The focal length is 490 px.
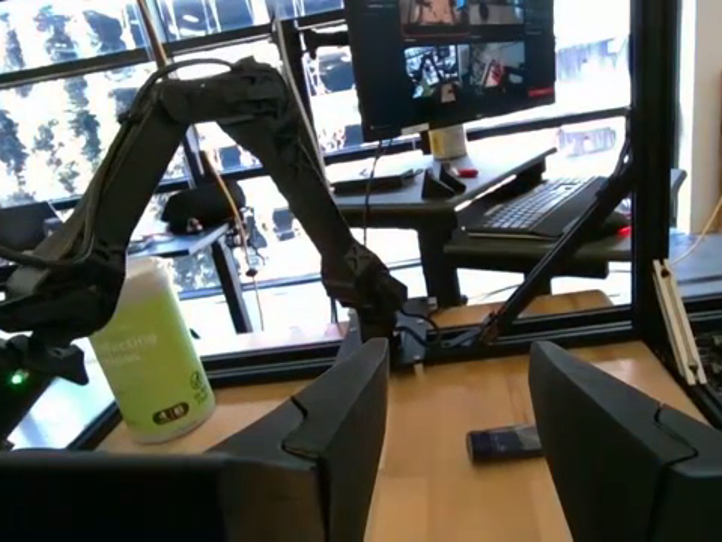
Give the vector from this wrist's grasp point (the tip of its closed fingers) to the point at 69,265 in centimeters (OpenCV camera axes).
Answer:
(-24.5, -2.4, 29.2)

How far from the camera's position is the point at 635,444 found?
0.061 meters

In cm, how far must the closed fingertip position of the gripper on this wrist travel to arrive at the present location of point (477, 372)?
54.1

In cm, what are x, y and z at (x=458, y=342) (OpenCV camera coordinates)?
(13.3, 9.8, 65.5)

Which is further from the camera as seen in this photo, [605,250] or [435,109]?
[435,109]

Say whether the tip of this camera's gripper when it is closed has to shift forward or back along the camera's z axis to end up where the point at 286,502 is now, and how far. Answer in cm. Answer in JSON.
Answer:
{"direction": "back", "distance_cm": 6.0}

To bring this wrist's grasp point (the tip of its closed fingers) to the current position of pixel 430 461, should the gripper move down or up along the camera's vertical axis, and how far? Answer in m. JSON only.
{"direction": "down", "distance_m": 0.174}

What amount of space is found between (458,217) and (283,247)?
8.505ft

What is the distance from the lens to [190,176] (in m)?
3.403

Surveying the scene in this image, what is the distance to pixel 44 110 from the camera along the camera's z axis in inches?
132.02

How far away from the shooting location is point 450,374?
63.1 cm

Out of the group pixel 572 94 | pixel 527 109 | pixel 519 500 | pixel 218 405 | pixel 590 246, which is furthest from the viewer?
pixel 572 94

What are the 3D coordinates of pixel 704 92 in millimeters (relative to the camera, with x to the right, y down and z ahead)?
(2055, -1071, 2697)

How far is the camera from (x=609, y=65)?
2983mm

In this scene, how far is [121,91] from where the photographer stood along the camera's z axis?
10.562ft

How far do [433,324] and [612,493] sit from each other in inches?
24.93

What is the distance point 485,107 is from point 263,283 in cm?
267.9

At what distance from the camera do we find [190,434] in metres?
0.631

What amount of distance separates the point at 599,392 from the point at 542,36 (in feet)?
4.064

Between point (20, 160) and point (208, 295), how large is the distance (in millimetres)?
1556

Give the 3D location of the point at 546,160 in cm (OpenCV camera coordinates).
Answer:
(52.5, -31.2, 132.7)

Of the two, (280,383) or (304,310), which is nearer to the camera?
(280,383)

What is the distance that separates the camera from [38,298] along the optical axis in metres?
0.392

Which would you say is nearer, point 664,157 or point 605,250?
point 664,157

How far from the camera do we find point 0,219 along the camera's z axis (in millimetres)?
2441

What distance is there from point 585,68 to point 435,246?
9.058ft

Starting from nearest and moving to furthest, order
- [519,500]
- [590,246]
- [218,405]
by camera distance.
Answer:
1. [519,500]
2. [218,405]
3. [590,246]
